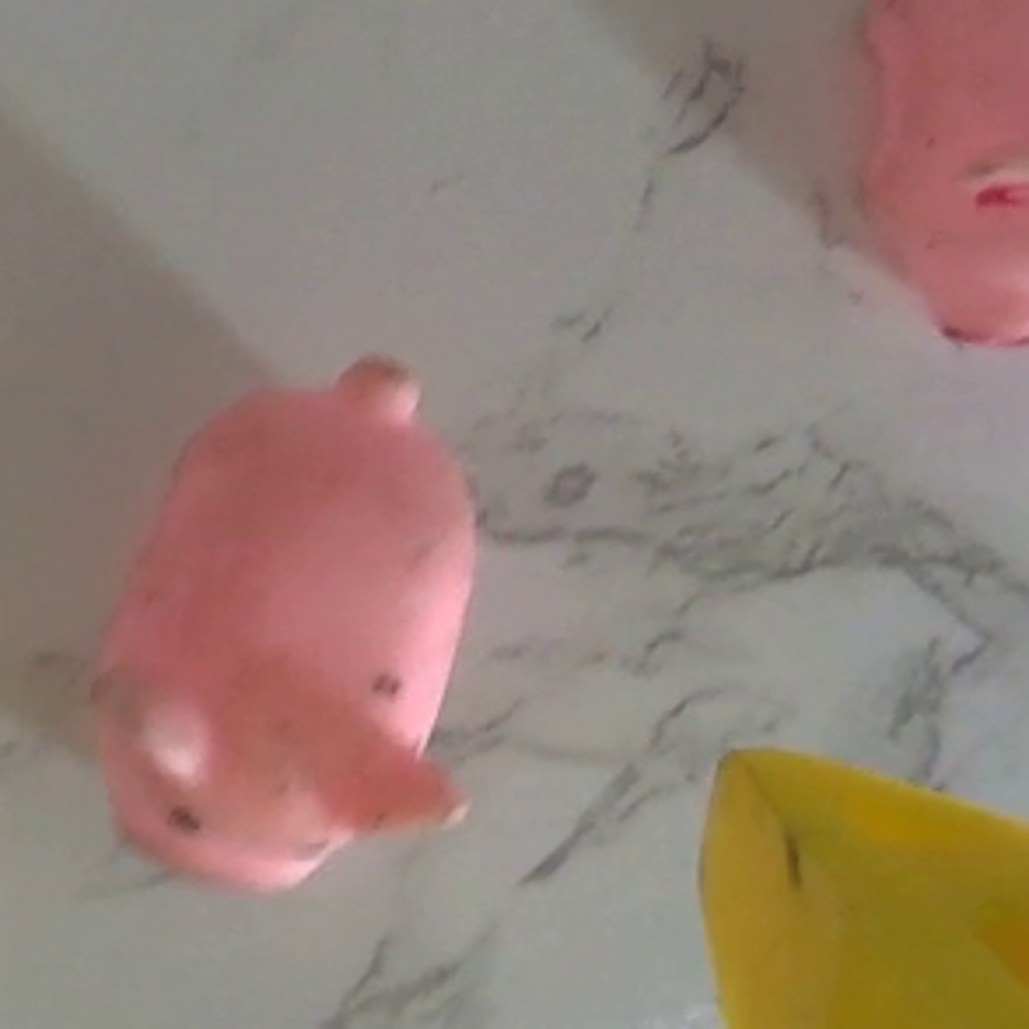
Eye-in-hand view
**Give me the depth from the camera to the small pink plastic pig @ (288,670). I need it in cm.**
11.2

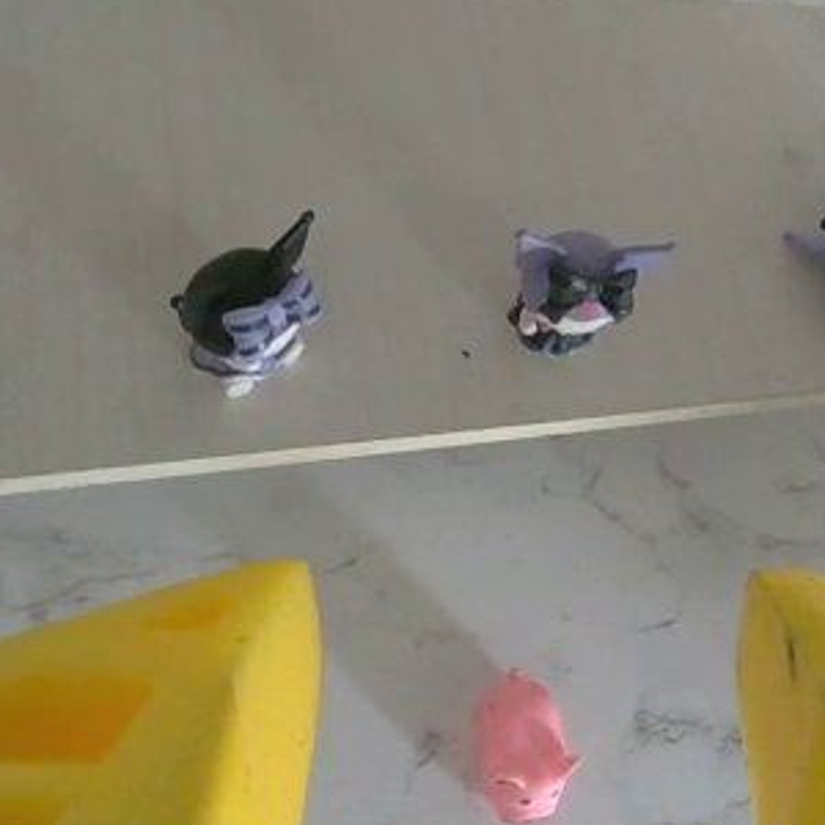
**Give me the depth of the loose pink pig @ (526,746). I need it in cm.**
36.7

